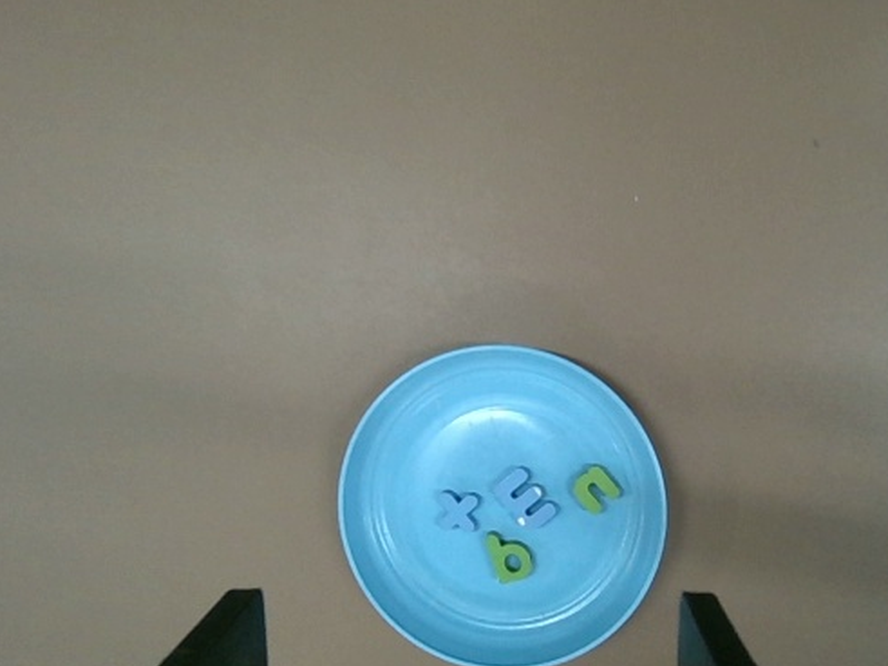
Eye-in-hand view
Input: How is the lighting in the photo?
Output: Somewhat dim, with soft shadows.
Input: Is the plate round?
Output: Yes, the plate is round.
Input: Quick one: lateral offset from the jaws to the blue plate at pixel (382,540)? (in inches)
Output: Should be 2.9 inches left.
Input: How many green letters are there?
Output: There are two green letters.
